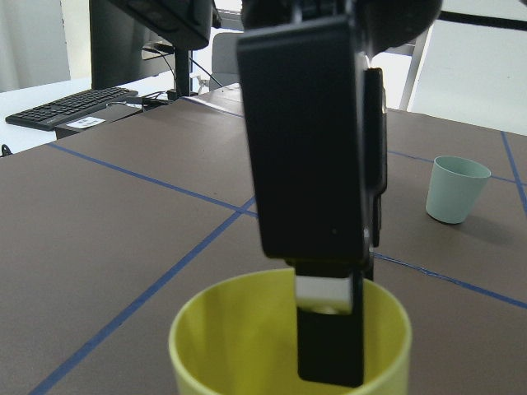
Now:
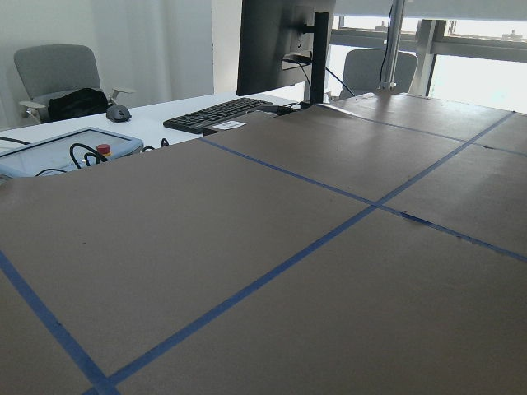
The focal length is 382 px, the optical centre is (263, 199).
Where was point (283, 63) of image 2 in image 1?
[143, 53]
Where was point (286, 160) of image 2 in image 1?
[150, 165]
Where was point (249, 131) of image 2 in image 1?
[108, 131]
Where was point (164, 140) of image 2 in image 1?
[4, 147]
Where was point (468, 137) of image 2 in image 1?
hidden
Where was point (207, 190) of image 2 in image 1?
[59, 210]
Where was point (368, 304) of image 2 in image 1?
hidden
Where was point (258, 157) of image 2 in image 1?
[119, 164]
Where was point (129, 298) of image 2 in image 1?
out of view
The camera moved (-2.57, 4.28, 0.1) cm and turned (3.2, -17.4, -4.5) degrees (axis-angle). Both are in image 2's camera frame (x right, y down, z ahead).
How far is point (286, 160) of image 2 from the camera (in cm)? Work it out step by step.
In image 1: (150, 165)
Lens distortion: small
With the camera's turn undone = (150, 165) rotated by (-3.2, 17.4, 4.5) degrees = (271, 184)
Shift in y = 184 - 160 = 24 px
Pixels from centre = 184 - 199 = -15 px
Depth = (focal length * move down - pixels from centre * move ahead) / shift = (382 * 4.28 - (-15) * 0.1) / 24 = (1634.96 - (-1.5)) / 24 = 1636.46 / 24 = 68.2 cm
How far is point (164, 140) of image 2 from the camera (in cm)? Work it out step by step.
In image 1: (4, 147)
Lens distortion: small
With the camera's turn undone = (4, 147) rotated by (-3.2, 17.4, 4.5) degrees = (152, 161)
Shift in y = 161 - 140 = 21 px
Pixels from centre = 161 - 199 = -38 px
Depth = (focal length * move down - pixels from centre * move ahead) / shift = (382 * 4.28 - (-38) * 0.1) / 21 = (1634.96 - (-3.8)) / 21 = 1638.76 / 21 = 78.0 cm
